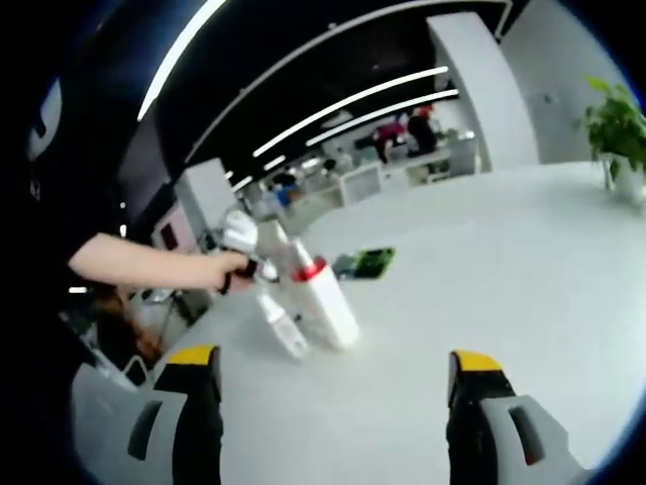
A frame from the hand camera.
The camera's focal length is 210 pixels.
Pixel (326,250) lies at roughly 66.1 cm from the camera.
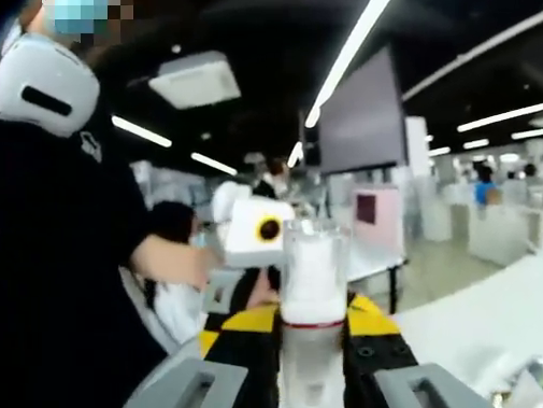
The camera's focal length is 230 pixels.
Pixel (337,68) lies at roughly 221.8 cm from the camera.
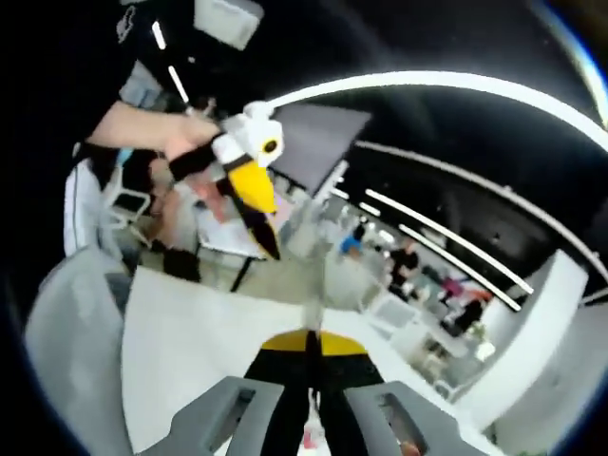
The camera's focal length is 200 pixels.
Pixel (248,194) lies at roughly 16.1 cm from the camera.
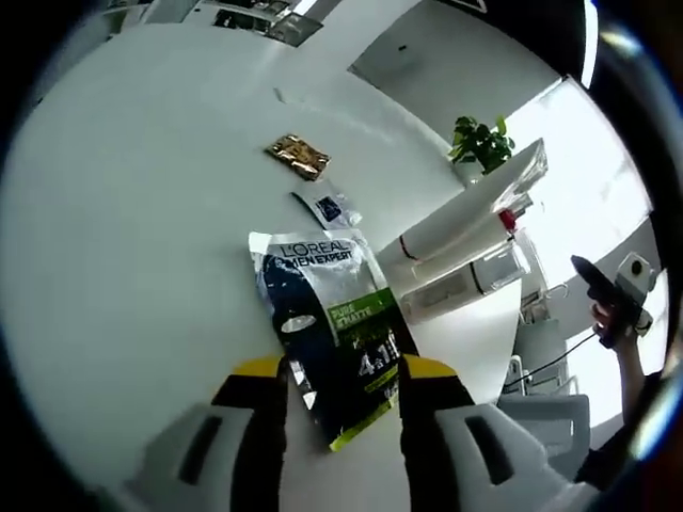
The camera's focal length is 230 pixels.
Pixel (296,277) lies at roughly 15.4 cm from the camera.
